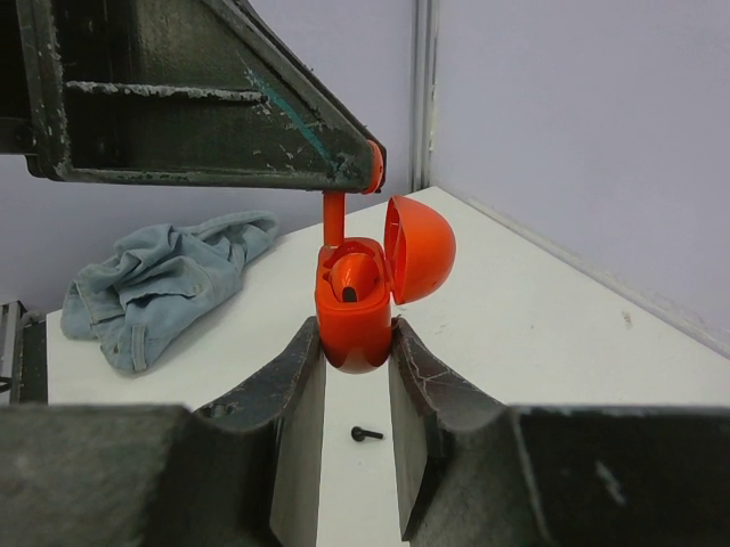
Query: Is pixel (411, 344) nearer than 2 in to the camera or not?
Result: no
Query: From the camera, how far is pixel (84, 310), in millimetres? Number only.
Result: 601
